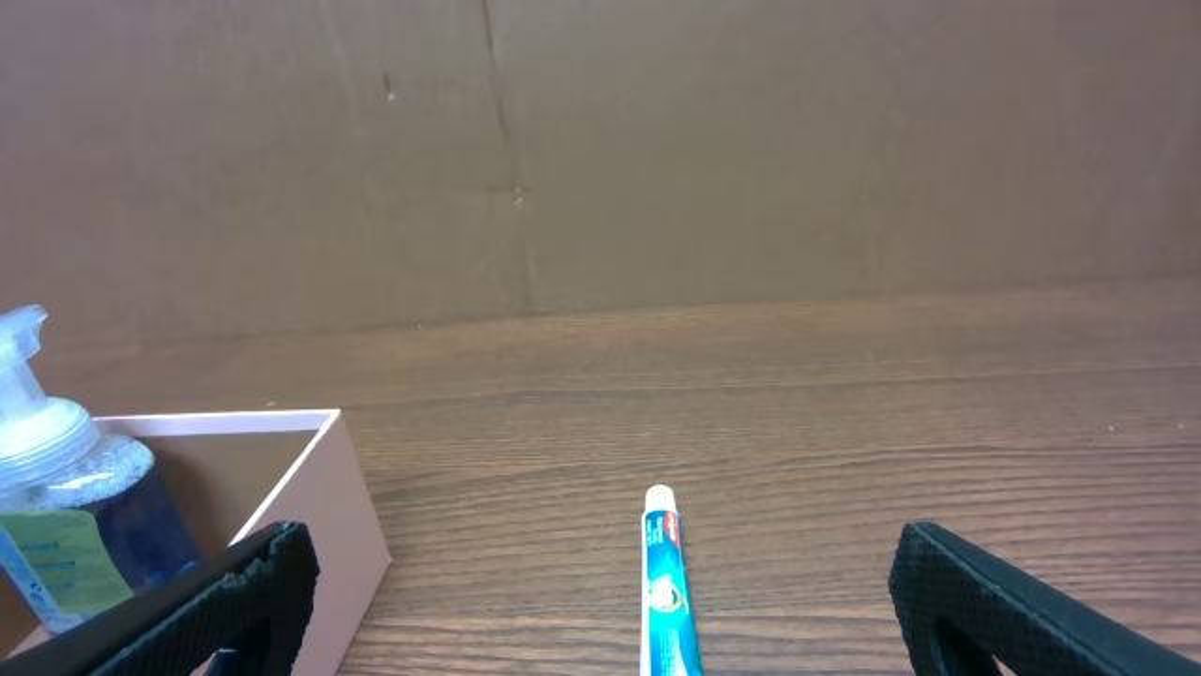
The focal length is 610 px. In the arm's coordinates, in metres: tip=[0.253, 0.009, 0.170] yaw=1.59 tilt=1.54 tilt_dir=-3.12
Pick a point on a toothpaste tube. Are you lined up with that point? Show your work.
Toothpaste tube: pixel (668, 629)
Spot straight below the gripper: below the image
Error right in the image ≈ 0.017 m
Error up in the image ≈ 0.117 m
Image right, in the arm's axes = (cos(yaw), sin(yaw)) = (cos(1.59), sin(1.59)) = (-0.019, 1.000)
Image up, in the arm's axes = (-sin(yaw), cos(yaw)) = (-1.000, -0.019)
Move = error right * image right + error up * image up = 0.017 * (-0.019, 1.000) + 0.117 * (-1.000, -0.019) = (-0.117, 0.015) m
Target = tip + move = (0.253, 0.009) + (-0.117, 0.015) = (0.136, 0.024) m
Distance to move = sqrt((-0.117)^2 + 0.015^2) = 0.118 m
Lined up (within 0.02 m)? 0.118 >= 0.02, so no
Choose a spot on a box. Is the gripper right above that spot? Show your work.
Box: pixel (259, 468)
Spot straight below the gripper: below the image
Error right in the image ≈ -0.193 m
Error up in the image ≈ 0.189 m
Image right, in the arm's axes = (cos(yaw), sin(yaw)) = (cos(1.59), sin(1.59)) = (-0.019, 1.000)
Image up, in the arm's axes = (-sin(yaw), cos(yaw)) = (-1.000, -0.019)
Move = error right * image right + error up * image up = -0.193 * (-0.019, 1.000) + 0.189 * (-1.000, -0.019) = (-0.185, -0.197) m
Target = tip + move = (0.253, 0.009) + (-0.185, -0.197) = (0.068, -0.188) m
Distance to move = sqrt((-0.185)^2 + (-0.197)^2) = 0.270 m
Lined up (within 0.02 m)? 0.270 >= 0.02, so no
